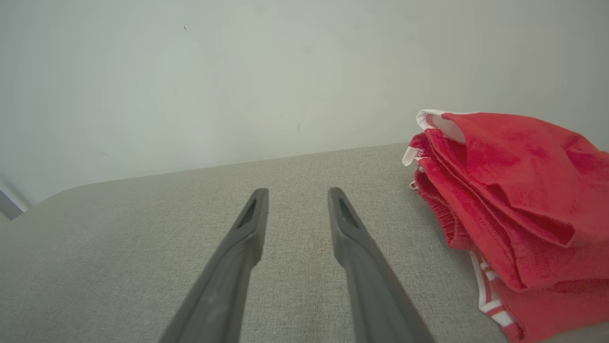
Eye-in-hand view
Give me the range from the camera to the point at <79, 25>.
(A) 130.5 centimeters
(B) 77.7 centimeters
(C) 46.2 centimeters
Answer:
(C) 46.2 centimeters
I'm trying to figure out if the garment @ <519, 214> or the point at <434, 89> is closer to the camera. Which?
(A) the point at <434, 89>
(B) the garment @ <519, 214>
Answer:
(B) the garment @ <519, 214>
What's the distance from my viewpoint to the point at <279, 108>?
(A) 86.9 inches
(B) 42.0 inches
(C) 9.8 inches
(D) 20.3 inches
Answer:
(D) 20.3 inches
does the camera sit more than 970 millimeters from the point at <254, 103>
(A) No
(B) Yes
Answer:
(A) No
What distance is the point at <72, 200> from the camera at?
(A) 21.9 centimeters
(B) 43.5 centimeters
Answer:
(B) 43.5 centimeters
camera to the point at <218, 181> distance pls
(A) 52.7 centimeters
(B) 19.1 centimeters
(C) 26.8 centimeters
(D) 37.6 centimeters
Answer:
(D) 37.6 centimeters
